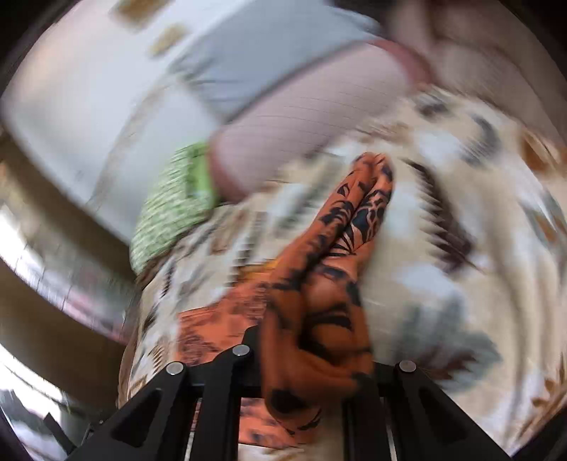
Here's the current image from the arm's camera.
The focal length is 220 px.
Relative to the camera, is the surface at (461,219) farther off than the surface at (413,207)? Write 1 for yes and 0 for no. 0
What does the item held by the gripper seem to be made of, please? It seems to be made of soft fabric.
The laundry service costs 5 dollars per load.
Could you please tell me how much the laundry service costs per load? 5 dollars
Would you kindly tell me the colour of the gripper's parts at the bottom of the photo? The gripper's parts are black.
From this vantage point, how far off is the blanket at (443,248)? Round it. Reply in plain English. About 22 cm.
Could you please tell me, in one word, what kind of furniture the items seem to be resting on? Bed
